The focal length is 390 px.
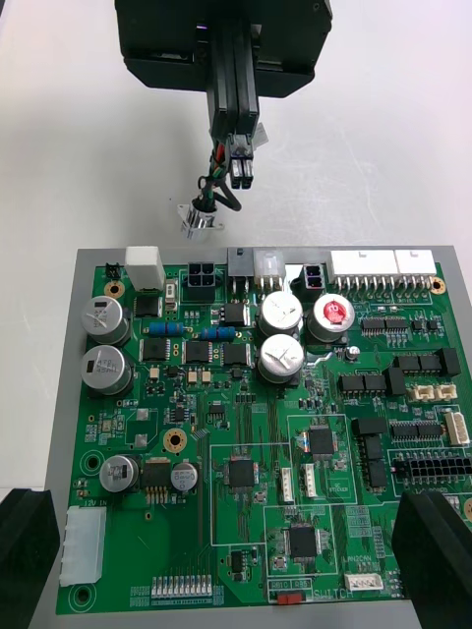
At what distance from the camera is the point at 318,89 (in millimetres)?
468

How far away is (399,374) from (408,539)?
0.09 meters

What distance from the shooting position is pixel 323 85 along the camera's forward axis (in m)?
0.47

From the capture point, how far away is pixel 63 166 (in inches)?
16.06

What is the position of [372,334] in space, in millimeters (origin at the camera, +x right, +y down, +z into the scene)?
(65, 9, 178)

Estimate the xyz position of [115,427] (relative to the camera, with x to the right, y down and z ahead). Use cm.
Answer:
(-4.7, 4.6, 15.9)

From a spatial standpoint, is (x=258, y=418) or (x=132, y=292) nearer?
(x=258, y=418)

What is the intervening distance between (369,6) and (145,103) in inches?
14.36

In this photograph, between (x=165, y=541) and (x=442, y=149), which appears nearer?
(x=165, y=541)

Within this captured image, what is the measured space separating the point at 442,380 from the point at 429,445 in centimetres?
3.0

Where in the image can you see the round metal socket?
(200, 218)

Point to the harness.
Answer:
(221,186)

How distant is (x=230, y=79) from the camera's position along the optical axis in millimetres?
198

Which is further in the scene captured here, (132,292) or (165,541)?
(132,292)

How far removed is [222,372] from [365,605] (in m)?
0.10

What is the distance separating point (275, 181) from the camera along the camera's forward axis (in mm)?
409

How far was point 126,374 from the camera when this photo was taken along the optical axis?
0.517 ft

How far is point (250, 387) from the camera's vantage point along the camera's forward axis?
0.17m

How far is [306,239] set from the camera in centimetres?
38.0
